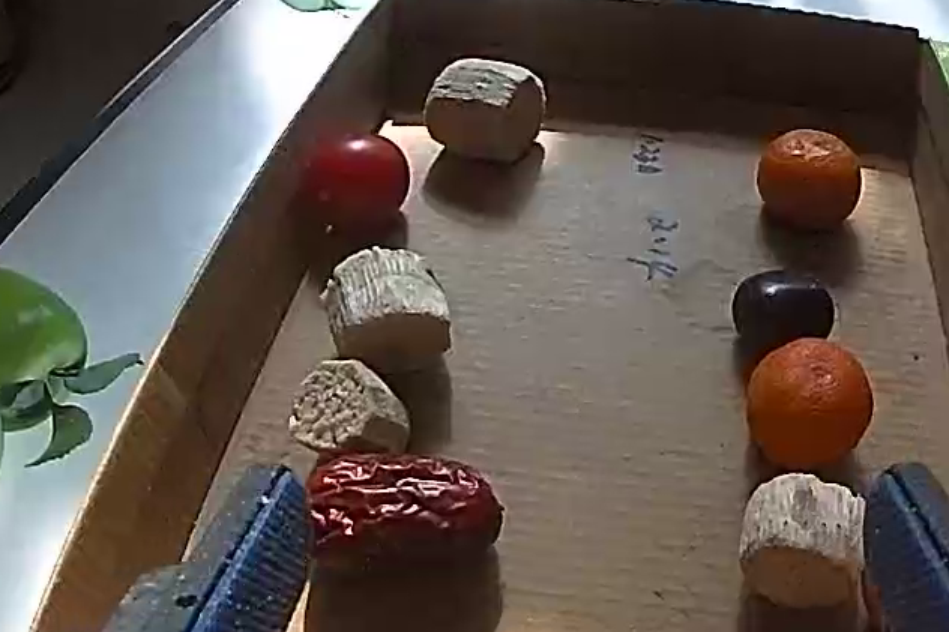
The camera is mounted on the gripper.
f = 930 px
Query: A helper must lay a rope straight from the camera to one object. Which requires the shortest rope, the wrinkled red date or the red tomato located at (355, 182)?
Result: the wrinkled red date
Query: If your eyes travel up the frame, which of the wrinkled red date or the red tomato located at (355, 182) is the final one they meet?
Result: the red tomato
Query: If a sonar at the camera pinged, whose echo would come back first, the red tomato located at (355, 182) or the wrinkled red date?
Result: the wrinkled red date
